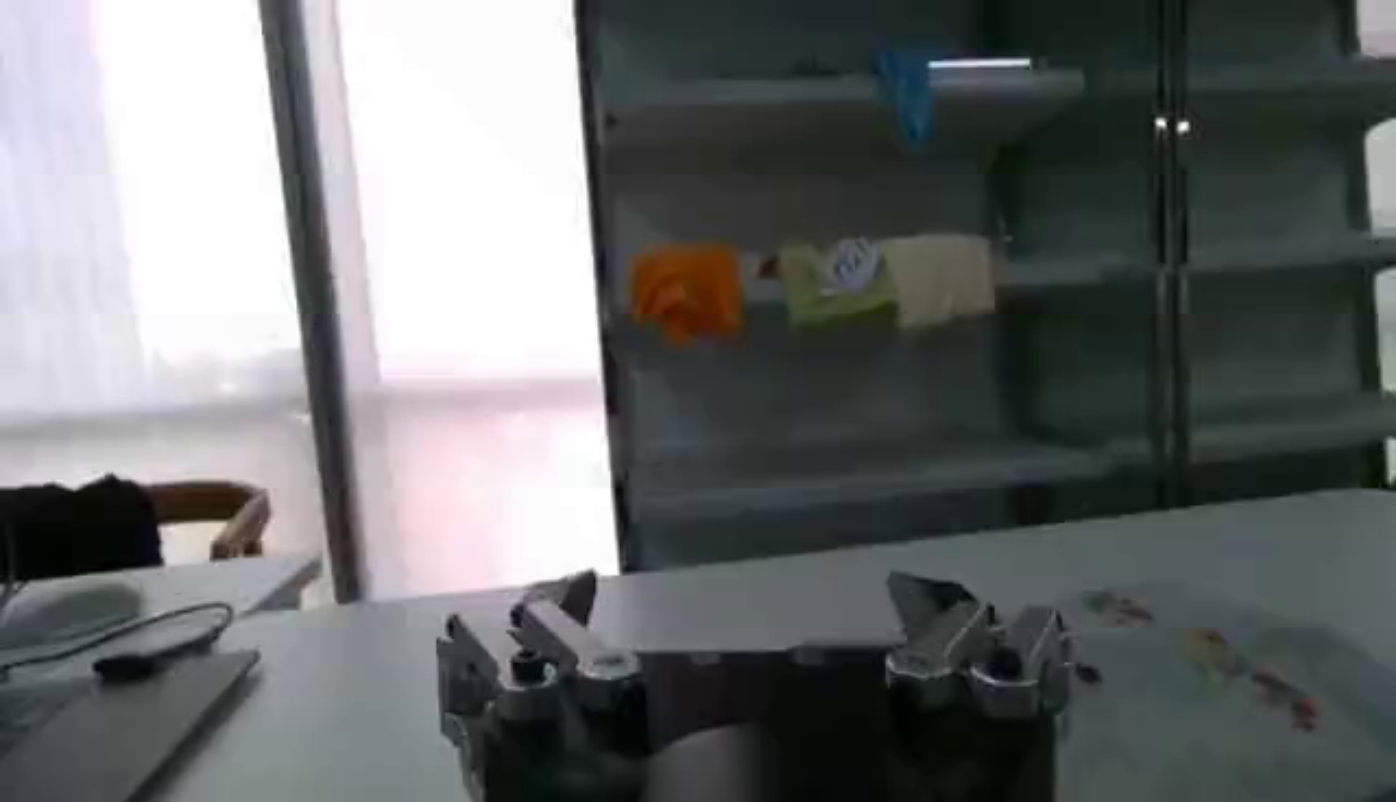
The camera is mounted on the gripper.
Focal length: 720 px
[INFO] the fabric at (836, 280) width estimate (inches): 4.8
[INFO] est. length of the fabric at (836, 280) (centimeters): 17.8
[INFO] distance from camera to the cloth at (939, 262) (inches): 49.6
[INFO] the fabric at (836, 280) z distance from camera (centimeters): 123.3
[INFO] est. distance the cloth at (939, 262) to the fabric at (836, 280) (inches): 7.5
